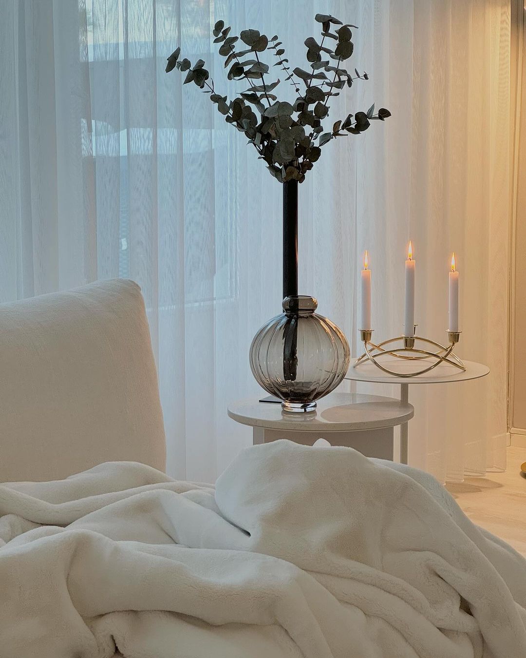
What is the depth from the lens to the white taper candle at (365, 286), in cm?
409.1
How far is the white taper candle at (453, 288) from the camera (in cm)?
405.0
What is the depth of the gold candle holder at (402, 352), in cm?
407.0
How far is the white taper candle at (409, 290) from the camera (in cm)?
402.5
